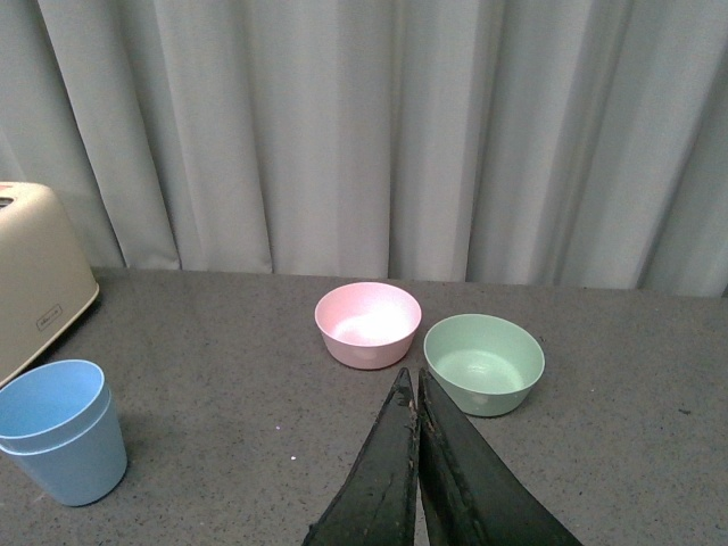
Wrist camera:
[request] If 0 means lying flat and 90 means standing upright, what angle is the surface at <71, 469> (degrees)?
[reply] Around 83 degrees.
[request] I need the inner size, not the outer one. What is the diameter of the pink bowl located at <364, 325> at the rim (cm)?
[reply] Around 11.4 centimetres.
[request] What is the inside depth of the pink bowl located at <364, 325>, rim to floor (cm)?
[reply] Around 4.4 centimetres.
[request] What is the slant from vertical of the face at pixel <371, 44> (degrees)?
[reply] Around 1 degree.
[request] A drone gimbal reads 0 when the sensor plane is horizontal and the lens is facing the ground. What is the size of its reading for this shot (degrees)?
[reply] Around 59 degrees.
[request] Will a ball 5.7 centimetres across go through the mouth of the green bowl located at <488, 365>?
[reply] Yes.
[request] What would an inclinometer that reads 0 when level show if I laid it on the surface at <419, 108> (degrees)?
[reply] Around 88 degrees.
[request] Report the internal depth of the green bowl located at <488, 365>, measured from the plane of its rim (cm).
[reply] Around 4.5 centimetres.
